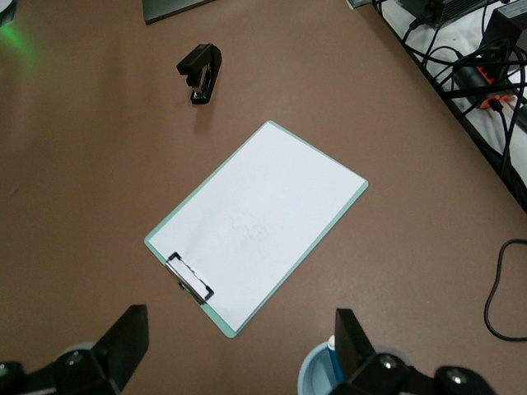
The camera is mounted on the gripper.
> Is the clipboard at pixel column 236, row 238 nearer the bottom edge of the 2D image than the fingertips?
no
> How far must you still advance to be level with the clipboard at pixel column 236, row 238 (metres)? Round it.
roughly 0.33 m
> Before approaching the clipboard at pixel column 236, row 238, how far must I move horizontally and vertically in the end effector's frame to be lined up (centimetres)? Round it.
3 cm to the left, 4 cm down
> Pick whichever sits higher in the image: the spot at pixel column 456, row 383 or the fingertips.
the fingertips
